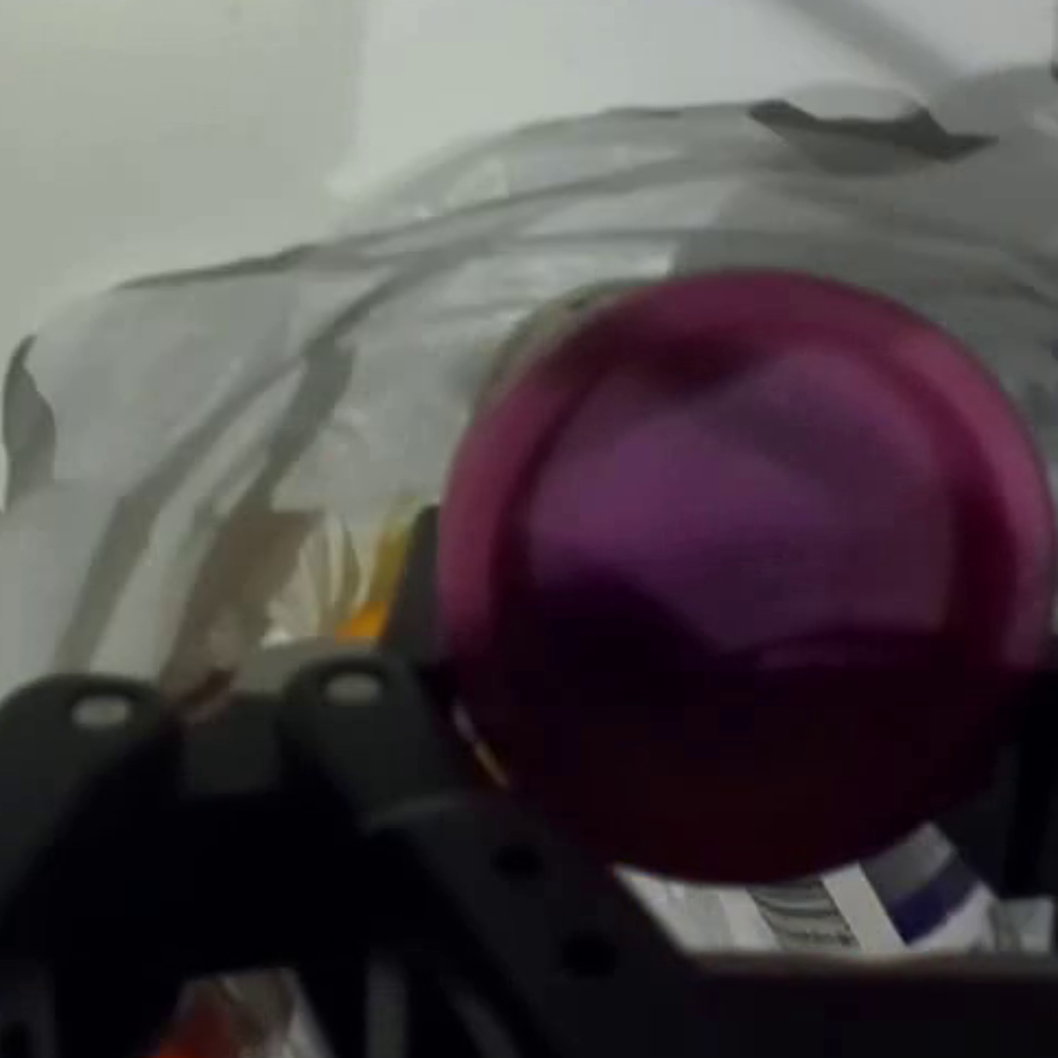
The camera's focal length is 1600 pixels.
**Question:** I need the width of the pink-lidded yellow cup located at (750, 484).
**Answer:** Roughly 5.1 cm.

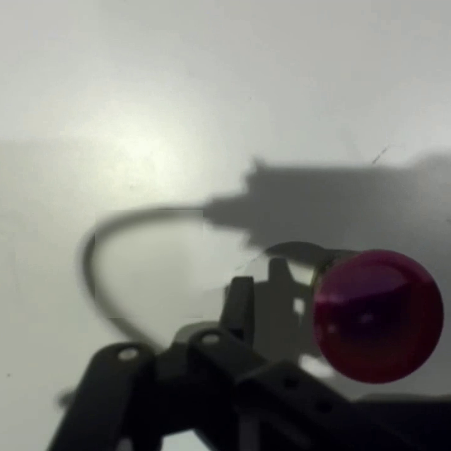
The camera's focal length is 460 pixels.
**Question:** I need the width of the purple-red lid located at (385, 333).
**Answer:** Roughly 5.2 cm.

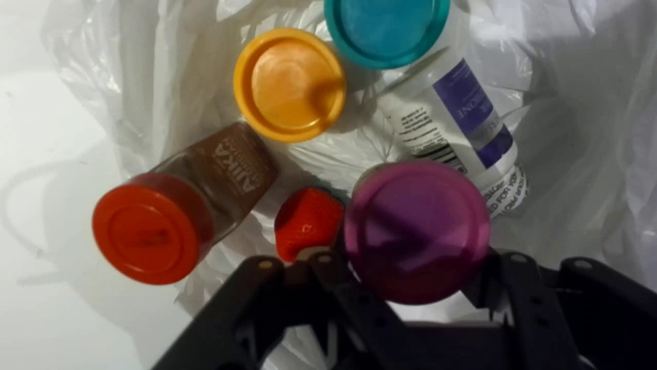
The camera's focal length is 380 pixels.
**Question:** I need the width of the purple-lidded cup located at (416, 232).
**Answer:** Roughly 5.1 cm.

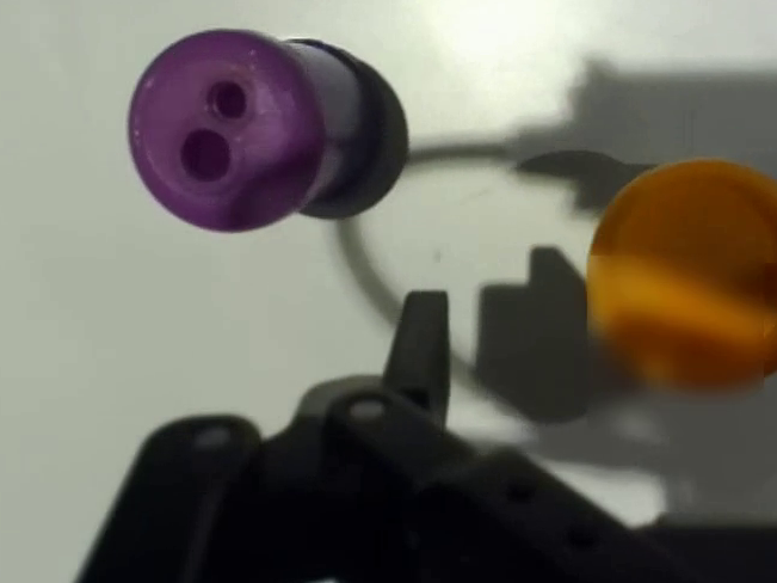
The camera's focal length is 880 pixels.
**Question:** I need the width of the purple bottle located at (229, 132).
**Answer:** Roughly 4.2 cm.

